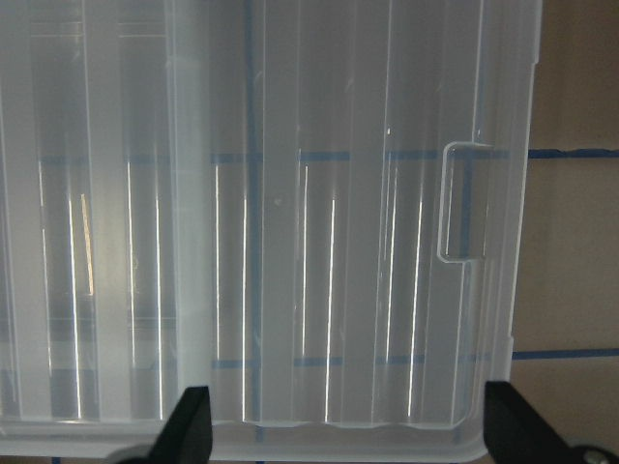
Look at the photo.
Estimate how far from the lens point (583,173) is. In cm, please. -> approximately 51.3 cm
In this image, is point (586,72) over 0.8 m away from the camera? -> no
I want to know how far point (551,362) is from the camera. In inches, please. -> approximately 21.5 in
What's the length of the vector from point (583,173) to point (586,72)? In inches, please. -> approximately 4.4 in
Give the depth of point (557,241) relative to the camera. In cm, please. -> approximately 52.4 cm
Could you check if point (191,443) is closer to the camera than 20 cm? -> yes
